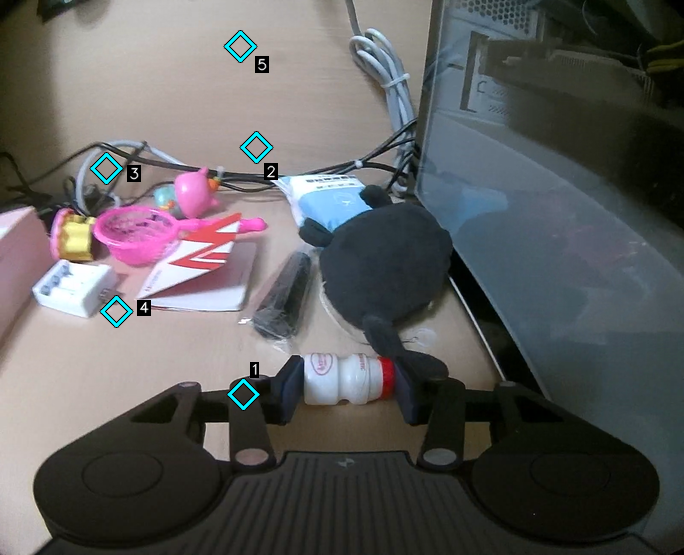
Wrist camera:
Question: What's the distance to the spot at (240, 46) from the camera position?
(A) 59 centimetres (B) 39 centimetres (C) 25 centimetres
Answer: (C) 25 centimetres

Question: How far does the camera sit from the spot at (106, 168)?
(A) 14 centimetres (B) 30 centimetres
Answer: (B) 30 centimetres

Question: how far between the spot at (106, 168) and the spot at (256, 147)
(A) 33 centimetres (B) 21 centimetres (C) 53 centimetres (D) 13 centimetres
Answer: (B) 21 centimetres

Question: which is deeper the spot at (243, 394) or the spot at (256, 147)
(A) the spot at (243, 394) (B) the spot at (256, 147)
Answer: (B) the spot at (256, 147)

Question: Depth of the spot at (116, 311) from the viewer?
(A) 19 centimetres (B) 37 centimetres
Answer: (A) 19 centimetres

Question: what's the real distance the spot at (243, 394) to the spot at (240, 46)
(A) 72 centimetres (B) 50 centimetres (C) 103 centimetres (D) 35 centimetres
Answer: (D) 35 centimetres

